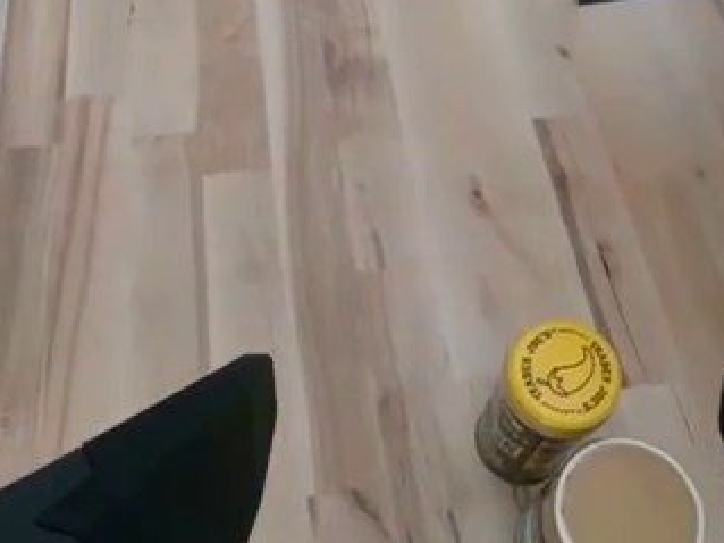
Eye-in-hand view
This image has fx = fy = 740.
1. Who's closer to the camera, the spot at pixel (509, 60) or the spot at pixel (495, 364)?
spot at pixel (495, 364)
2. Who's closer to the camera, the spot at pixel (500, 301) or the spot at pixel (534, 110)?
spot at pixel (500, 301)
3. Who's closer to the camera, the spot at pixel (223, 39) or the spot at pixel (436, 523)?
spot at pixel (436, 523)
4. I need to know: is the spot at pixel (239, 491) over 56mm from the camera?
yes
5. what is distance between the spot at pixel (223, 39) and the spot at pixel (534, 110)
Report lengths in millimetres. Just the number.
226
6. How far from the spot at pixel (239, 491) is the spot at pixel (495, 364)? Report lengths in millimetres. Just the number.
336
